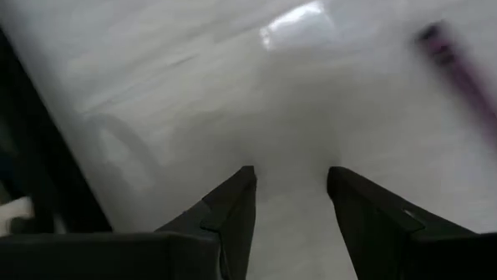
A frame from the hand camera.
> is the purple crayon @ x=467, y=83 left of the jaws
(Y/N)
N
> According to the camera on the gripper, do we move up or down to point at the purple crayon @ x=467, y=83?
up
